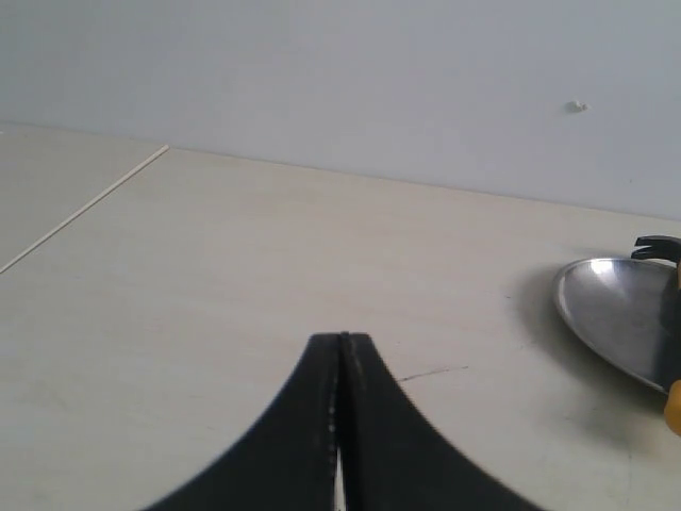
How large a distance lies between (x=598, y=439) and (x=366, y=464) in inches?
13.67

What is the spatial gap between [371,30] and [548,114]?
233 mm

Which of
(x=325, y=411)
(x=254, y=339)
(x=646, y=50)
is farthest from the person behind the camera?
(x=646, y=50)

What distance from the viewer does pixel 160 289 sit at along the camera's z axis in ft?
1.516

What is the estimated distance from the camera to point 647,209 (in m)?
0.669

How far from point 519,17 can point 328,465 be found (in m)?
0.614

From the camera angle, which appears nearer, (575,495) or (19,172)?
(575,495)

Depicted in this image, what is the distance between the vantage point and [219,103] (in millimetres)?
700

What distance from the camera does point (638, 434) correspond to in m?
0.357

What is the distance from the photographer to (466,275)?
0.517m

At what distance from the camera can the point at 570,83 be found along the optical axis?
0.609 meters

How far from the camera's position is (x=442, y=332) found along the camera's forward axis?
1.435ft

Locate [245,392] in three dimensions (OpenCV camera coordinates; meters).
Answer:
(-0.065, 0.112, 0.367)

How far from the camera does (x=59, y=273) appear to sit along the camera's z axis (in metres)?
0.473

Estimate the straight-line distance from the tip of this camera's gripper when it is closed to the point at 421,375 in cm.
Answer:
29.0

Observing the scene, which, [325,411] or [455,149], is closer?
[325,411]

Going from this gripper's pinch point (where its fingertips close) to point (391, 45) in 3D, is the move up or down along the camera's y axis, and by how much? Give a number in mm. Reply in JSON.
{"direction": "up", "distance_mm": 252}

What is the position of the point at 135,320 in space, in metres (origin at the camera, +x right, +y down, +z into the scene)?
(-0.163, 0.072, 0.424)

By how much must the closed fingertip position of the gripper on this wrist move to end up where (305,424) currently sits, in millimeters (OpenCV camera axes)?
(-7, -3, -41)

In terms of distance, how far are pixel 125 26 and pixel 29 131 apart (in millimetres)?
232

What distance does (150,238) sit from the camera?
21.04 inches

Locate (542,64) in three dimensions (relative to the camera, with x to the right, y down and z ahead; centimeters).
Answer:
(23.3, -19.1, 60.4)

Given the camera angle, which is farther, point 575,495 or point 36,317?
point 36,317

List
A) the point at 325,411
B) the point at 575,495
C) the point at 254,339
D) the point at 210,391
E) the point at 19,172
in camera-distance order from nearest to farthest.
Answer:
the point at 325,411 → the point at 575,495 → the point at 210,391 → the point at 254,339 → the point at 19,172

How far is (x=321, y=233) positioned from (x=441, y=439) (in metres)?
0.493

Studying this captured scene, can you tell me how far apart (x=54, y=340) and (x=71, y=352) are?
0.073 ft

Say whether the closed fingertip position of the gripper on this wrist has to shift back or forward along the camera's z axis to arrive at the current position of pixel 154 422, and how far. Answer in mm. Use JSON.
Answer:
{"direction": "forward", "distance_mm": 221}
